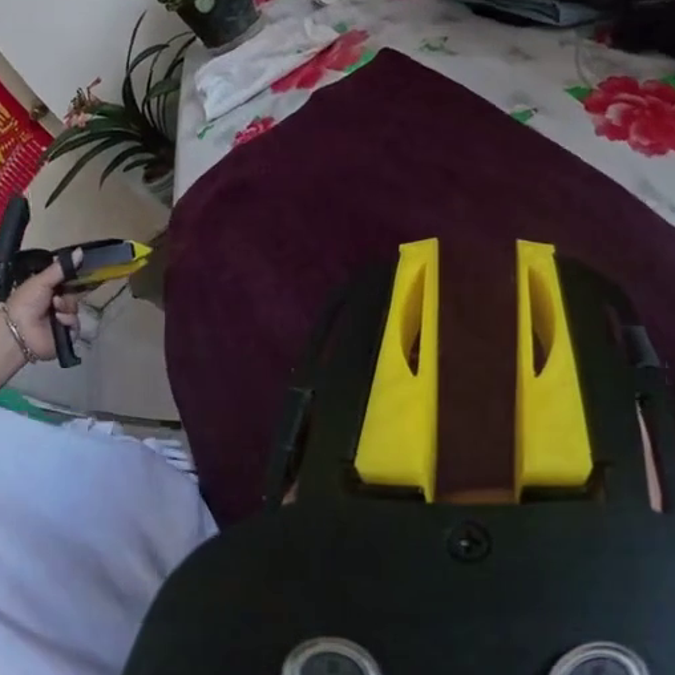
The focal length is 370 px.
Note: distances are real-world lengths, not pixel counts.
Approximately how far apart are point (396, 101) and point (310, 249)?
0.234 metres

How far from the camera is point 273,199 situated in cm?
43.8

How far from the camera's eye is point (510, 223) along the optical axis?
11.42 inches

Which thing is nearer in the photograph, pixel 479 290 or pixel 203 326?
pixel 479 290

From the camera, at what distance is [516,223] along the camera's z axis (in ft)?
0.943

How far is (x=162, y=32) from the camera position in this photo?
3.141 ft

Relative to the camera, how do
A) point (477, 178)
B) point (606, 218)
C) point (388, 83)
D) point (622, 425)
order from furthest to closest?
1. point (388, 83)
2. point (477, 178)
3. point (606, 218)
4. point (622, 425)

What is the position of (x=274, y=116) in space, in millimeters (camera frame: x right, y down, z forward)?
(-120, -340, 536)

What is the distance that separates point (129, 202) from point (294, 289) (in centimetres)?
156.1

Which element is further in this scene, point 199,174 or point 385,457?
point 199,174

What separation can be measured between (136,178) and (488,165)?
1454 millimetres

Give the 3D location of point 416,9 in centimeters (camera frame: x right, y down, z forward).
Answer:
(11.0, -60.8, 51.5)

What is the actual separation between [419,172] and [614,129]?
8.92 inches

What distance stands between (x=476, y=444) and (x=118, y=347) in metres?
2.179

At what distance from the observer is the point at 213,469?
346mm

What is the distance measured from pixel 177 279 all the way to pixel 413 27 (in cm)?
55.9

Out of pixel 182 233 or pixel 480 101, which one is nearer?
pixel 480 101

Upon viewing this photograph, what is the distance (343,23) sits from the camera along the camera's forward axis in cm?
59.4

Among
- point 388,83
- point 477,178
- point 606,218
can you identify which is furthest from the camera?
point 388,83

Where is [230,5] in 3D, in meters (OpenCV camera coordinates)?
(-0.326, -0.753, 0.673)

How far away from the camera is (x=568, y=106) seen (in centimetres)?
31.1

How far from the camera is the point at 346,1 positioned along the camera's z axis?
64.5 cm

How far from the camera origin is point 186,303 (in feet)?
1.444
